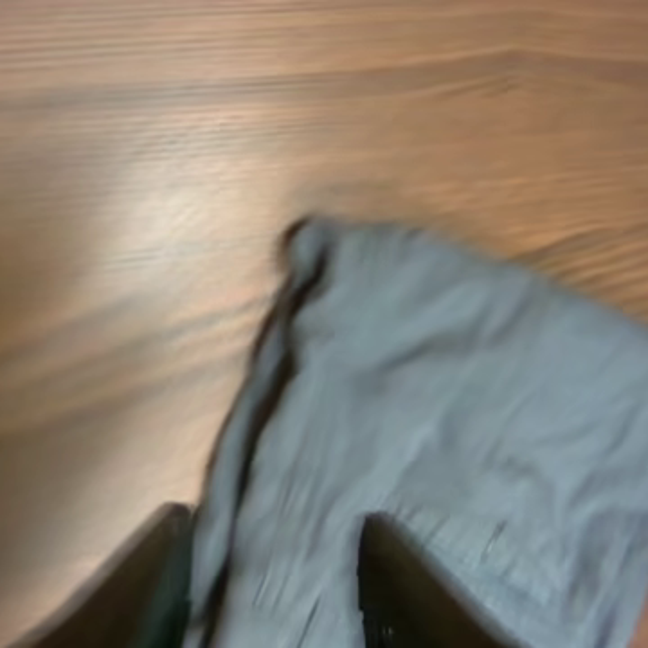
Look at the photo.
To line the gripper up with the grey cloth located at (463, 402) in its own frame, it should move 3.5 inches right and 3.3 inches down.
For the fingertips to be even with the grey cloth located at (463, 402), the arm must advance 6.5 inches.
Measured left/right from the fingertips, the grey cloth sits 3.5 inches right.
